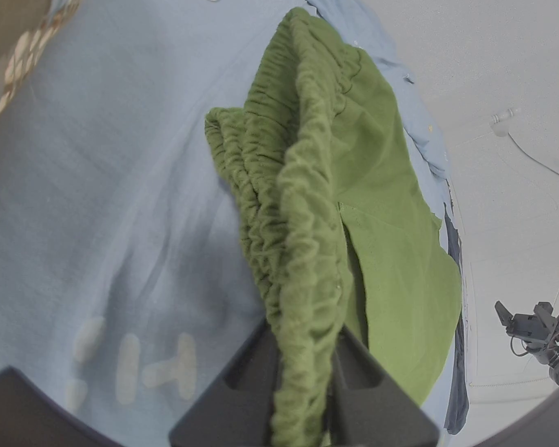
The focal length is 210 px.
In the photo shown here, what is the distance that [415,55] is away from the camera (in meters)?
0.97

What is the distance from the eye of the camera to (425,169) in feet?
1.79

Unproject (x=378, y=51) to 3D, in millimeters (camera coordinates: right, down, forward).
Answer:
(215, -384, 348)

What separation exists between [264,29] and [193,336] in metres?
0.24

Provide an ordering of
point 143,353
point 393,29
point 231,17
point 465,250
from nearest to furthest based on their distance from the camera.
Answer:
point 143,353
point 231,17
point 465,250
point 393,29

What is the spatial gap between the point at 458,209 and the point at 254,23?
1.16 meters

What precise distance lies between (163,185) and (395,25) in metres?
1.61

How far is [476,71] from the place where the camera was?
883 mm

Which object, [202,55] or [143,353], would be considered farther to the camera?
[202,55]

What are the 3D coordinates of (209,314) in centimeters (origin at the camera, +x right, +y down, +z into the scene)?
(-2.8, 3.7, 8.2)

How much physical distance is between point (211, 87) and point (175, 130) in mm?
39

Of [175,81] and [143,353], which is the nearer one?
[143,353]

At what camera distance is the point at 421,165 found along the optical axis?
1.683 feet

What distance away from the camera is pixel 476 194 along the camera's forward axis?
30.44 inches

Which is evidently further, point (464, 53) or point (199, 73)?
point (464, 53)

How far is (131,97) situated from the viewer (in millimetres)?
73

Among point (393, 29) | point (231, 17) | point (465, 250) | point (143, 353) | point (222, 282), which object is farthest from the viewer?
point (393, 29)

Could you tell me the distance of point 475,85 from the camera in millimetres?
906

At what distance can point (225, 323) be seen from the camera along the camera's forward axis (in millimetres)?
84

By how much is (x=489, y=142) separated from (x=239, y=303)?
140.4 cm

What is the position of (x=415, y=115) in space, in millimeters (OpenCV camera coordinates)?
(380, -300, 474)

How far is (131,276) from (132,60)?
98 mm

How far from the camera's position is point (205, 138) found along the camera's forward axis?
0.10m
